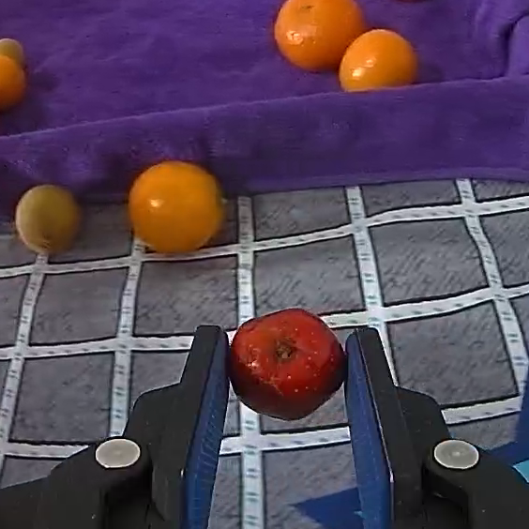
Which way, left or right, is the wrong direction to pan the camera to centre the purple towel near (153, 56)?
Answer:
right
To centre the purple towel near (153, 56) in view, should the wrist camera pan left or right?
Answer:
left
